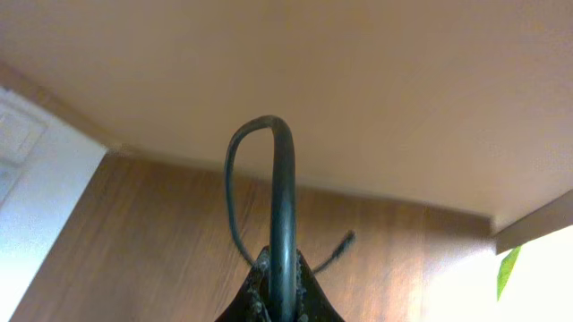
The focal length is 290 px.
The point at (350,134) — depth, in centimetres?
35.3 centimetres.
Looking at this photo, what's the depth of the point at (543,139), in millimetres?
264 millimetres.
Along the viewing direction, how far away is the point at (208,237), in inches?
21.3 inches.
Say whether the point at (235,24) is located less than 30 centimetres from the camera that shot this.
Yes.
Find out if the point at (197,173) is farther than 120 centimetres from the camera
No.
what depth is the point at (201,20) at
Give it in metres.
0.258 metres.
